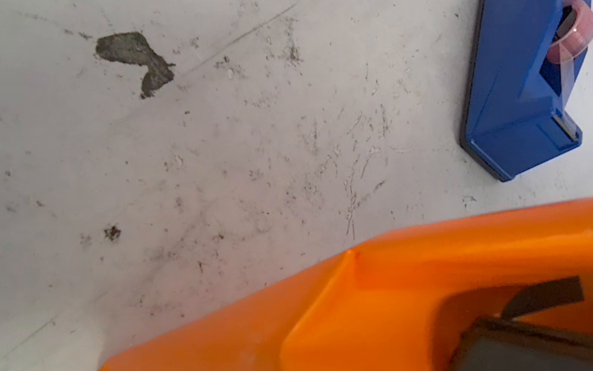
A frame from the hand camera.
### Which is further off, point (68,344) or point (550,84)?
point (550,84)

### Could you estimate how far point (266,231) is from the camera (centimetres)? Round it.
24 cm

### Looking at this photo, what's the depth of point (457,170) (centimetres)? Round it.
34 cm

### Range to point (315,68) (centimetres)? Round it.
28 cm

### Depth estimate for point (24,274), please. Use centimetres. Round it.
18 cm

